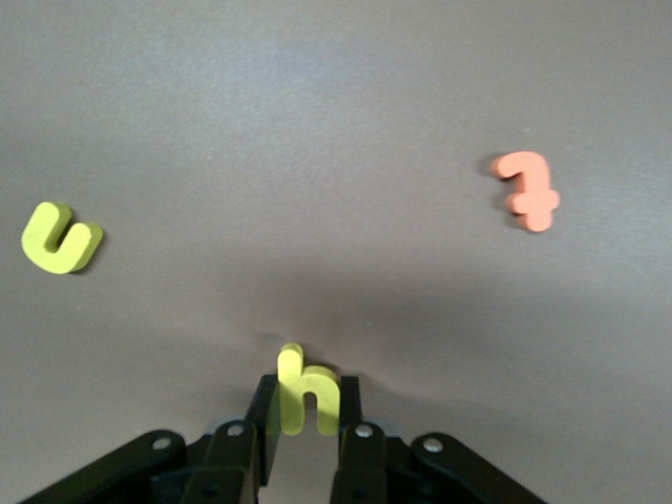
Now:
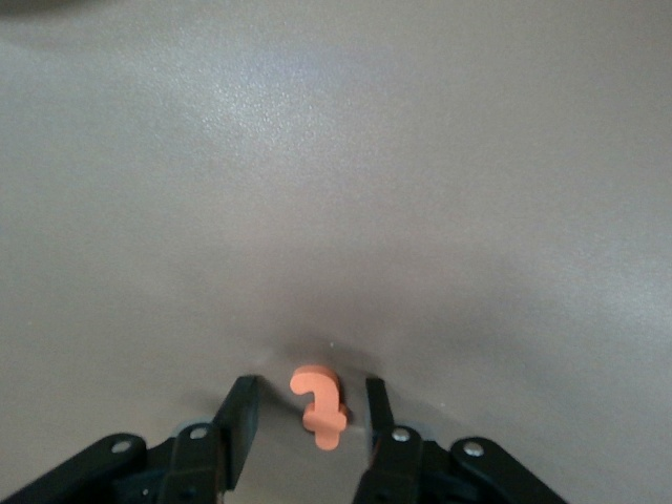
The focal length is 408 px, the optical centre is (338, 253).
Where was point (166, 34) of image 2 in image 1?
out of view
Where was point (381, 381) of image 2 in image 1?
on the gripper
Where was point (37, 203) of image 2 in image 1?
[206, 29]
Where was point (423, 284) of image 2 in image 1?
[611, 55]
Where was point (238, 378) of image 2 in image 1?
on the gripper
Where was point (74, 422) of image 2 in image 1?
[267, 258]
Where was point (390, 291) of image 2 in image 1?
[578, 68]
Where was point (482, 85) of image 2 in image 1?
out of view
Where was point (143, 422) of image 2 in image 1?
[339, 246]
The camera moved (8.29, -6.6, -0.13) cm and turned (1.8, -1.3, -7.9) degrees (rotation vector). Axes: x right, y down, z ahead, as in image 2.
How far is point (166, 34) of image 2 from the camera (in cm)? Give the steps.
Same point in image 1: out of view, so can't triangulate
Estimated depth ~ 14.9 cm
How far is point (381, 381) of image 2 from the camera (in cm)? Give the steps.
Same point in image 1: it moves with the camera, so can't triangulate
Estimated depth ~ 15.1 cm
